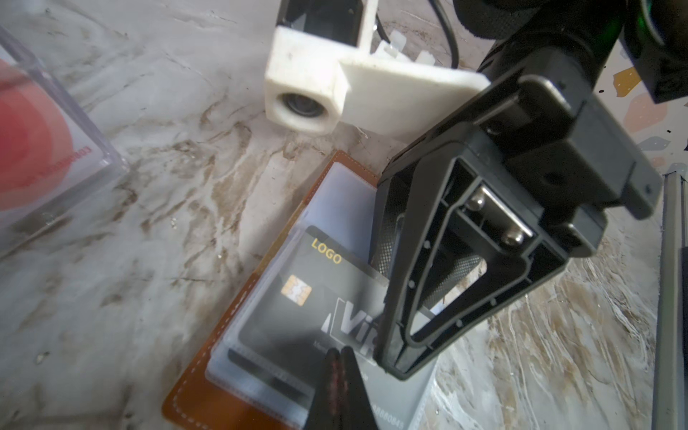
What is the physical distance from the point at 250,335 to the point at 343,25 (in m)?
0.119

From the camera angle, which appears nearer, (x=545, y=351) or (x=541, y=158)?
(x=541, y=158)

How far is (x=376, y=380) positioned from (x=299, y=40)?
0.131m

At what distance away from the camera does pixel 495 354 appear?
6.30 inches

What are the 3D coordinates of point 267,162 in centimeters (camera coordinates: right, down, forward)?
(-4.6, -3.8, 15.6)

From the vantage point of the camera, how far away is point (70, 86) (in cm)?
13.2

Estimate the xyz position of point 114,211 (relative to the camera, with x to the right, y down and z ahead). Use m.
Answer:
(-0.108, -0.007, 0.116)

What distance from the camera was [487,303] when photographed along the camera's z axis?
0.316 feet

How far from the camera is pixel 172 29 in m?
0.170

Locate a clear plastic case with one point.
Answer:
(56,157)

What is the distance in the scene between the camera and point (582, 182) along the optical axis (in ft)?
0.260

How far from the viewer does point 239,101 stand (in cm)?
16.6

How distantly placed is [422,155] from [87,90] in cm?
18.2

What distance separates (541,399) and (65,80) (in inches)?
13.25

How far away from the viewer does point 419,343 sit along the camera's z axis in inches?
3.64

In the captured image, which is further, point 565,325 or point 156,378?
point 565,325

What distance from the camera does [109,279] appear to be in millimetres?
106
